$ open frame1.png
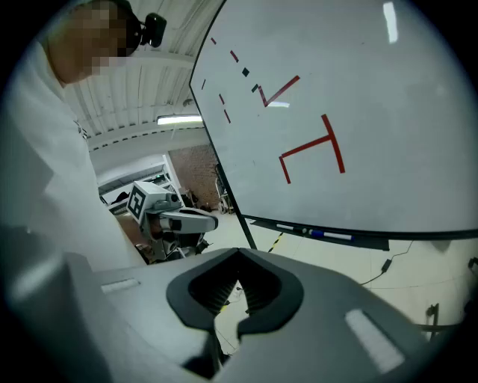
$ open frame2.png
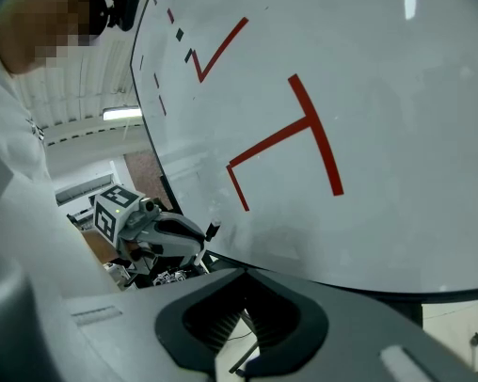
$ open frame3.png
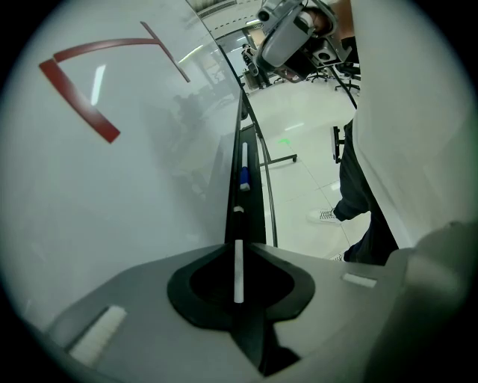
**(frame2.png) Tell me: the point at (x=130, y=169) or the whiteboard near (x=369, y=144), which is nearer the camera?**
The whiteboard near (x=369, y=144) is in front.

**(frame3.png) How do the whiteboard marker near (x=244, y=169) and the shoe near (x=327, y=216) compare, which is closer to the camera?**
The whiteboard marker sits closer.

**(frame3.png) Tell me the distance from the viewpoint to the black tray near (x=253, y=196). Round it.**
16 centimeters from the camera.

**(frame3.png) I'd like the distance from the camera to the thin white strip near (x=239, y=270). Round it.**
Roughly 10 centimeters from the viewpoint.

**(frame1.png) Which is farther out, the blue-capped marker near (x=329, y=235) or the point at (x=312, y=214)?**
The more distant is the point at (x=312, y=214).

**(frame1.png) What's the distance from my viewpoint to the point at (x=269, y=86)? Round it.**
I'd say 22 centimeters.

